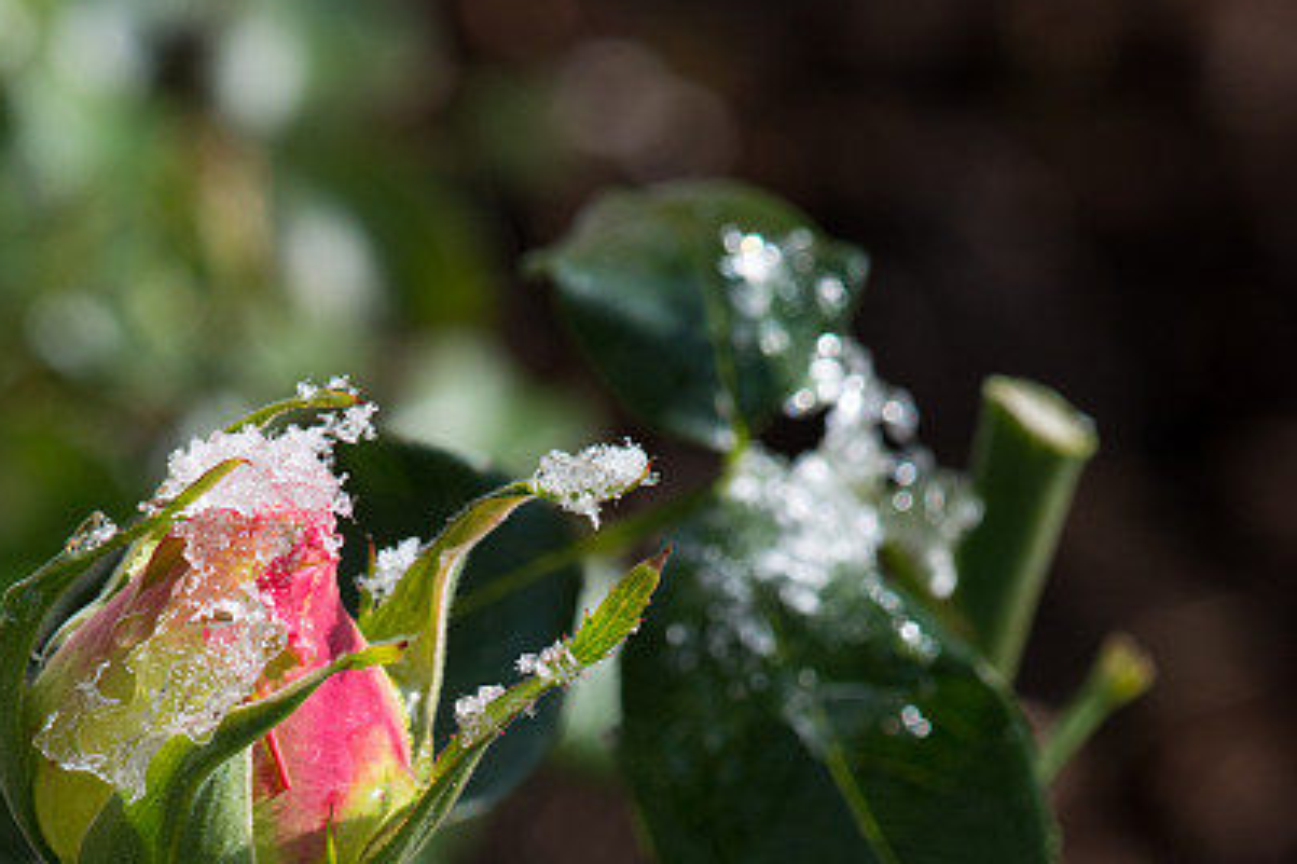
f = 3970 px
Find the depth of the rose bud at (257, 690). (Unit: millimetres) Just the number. 170
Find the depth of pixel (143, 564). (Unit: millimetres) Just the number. 173
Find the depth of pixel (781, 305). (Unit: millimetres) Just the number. 228
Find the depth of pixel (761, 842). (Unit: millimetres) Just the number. 217
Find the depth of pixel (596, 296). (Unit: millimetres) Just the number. 225
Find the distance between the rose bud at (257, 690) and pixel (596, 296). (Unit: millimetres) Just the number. 63
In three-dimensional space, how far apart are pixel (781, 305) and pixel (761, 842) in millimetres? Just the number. 33
